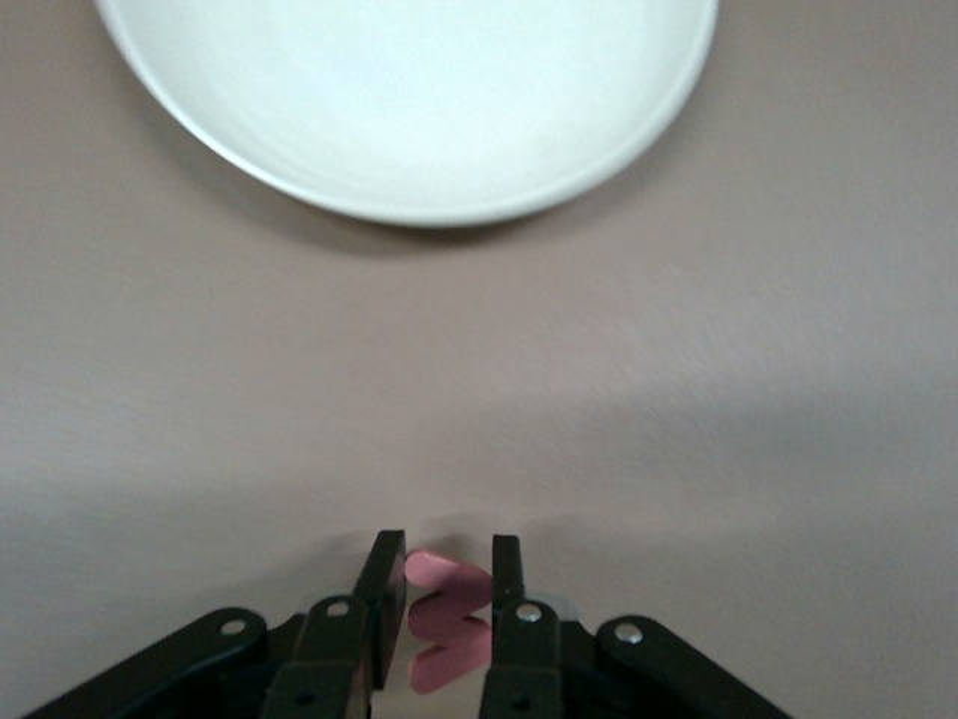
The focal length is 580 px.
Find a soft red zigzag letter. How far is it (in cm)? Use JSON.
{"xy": [445, 623], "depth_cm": 16.5}
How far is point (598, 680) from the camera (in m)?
0.106
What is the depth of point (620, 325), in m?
0.203
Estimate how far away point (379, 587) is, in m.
0.131
